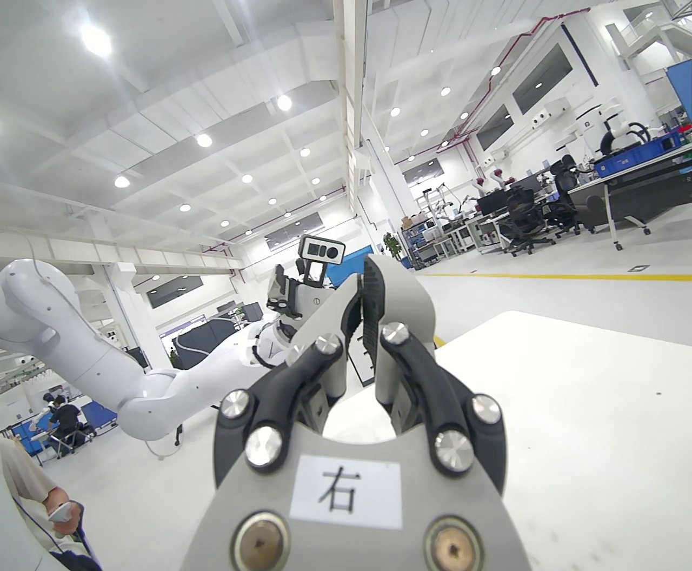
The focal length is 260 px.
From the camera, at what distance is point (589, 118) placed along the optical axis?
10.244 feet

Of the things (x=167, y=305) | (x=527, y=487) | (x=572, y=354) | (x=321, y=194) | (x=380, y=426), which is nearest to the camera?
(x=527, y=487)

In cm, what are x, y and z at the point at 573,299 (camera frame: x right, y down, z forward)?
(180.3, 21.5, 206.0)

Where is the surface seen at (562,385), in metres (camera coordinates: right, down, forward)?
(0.300, 0.161, 0.356)

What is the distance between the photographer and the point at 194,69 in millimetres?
2888

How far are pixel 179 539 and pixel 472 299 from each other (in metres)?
3.491

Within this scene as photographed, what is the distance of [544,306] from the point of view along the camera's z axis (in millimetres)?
2214

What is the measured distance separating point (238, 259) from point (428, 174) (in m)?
5.780

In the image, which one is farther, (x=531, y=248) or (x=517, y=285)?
(x=531, y=248)

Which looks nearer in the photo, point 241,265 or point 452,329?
point 452,329

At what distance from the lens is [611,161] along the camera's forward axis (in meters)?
2.252

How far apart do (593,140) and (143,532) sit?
237.27 inches

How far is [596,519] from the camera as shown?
0.190 metres

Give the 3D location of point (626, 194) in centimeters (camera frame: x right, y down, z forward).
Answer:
(258.5, -74.3, 229.1)

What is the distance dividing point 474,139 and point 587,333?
339.17 inches

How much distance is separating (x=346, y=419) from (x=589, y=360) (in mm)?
461

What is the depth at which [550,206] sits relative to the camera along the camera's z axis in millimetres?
4255

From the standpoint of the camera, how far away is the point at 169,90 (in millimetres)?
2868

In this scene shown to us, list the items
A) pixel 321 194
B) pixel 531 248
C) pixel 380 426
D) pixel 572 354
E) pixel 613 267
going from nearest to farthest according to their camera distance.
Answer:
1. pixel 572 354
2. pixel 380 426
3. pixel 613 267
4. pixel 531 248
5. pixel 321 194

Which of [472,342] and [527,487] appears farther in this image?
[472,342]

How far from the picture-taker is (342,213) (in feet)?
23.382

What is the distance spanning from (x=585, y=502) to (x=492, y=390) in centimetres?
21.6

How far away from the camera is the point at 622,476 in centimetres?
20.9
